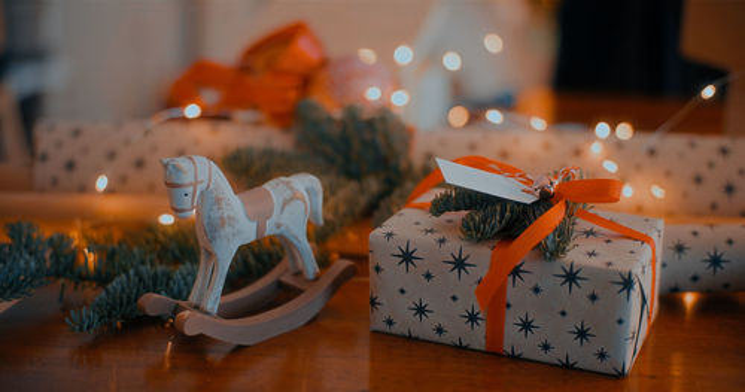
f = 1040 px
Input: From the camera, how far is the gift box at (537, 292)? Round it. Say it as you would aloud.
Output: Seventy-three centimetres
Input: Say which is more distant from the camera: point (575, 149) or the pine sprig at (504, 218).
Output: Point (575, 149)
Input: Which of point (113, 325) and point (122, 175) is at the front, depth-wise?
Output: Point (113, 325)
Input: What's the depth to the wooden rocking horse at (240, 230)? Round it. Say it as you would aloud.
Output: Seventy-four centimetres
Input: what is distance of point (477, 137) to the camera
Round it. Say it as you would aloud.
Output: One hundred five centimetres
